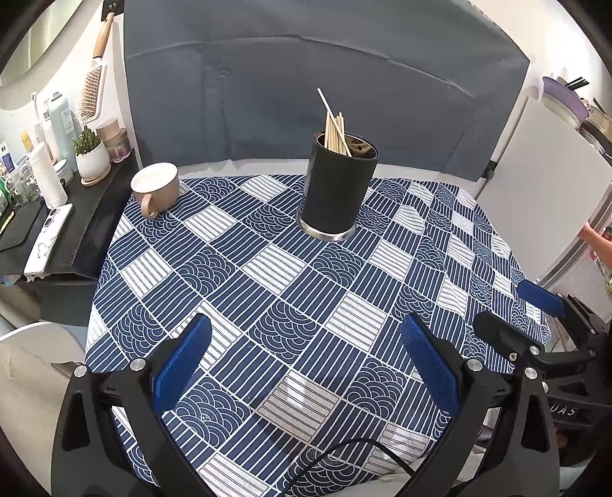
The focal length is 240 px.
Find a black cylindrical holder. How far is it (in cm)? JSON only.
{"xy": [337, 187], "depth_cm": 34.3}
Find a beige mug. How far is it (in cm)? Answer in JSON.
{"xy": [157, 187], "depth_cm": 35.0}
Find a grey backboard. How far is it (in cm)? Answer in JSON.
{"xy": [306, 76], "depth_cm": 40.7}
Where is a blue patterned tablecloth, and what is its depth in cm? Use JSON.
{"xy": [237, 291], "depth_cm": 33.0}
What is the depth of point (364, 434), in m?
0.22
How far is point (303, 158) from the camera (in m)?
0.58
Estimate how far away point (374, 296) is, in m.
0.36
